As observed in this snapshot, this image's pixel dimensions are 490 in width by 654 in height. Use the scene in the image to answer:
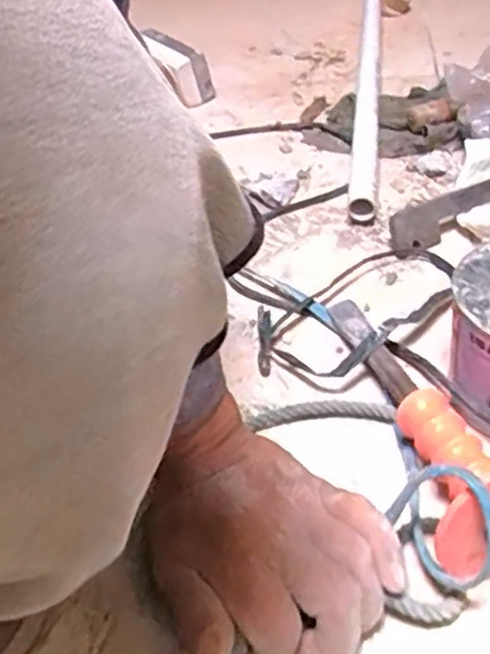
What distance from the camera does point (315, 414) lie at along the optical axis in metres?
0.462

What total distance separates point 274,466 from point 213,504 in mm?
48

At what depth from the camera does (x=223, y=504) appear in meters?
0.375

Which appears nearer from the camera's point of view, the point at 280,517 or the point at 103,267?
the point at 103,267

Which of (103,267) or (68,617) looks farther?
(68,617)

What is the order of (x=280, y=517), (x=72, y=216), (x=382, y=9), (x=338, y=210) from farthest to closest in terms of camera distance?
(x=382, y=9) > (x=338, y=210) > (x=280, y=517) > (x=72, y=216)

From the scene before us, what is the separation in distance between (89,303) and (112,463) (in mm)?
33

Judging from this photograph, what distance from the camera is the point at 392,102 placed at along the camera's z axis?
749 mm

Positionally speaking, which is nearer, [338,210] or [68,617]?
[68,617]

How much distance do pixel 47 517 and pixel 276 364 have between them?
38.4cm

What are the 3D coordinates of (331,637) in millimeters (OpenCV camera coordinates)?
(41, 142, 340)

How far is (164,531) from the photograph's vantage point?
384 millimetres

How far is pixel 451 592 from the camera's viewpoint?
0.369m

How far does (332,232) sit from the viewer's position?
0.611m

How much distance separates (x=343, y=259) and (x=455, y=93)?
8.94 inches

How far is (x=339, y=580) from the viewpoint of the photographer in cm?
33.9

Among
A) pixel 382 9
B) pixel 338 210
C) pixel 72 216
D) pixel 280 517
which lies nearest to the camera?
pixel 72 216

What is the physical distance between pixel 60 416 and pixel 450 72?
25.98 inches

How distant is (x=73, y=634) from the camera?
0.394 metres

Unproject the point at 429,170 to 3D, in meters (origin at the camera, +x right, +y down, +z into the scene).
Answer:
(0.180, -0.153, 0.650)

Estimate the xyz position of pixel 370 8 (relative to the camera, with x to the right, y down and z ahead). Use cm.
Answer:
(18.8, -48.1, 98.0)

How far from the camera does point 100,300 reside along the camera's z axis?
0.361 feet

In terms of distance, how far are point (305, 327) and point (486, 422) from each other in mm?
164
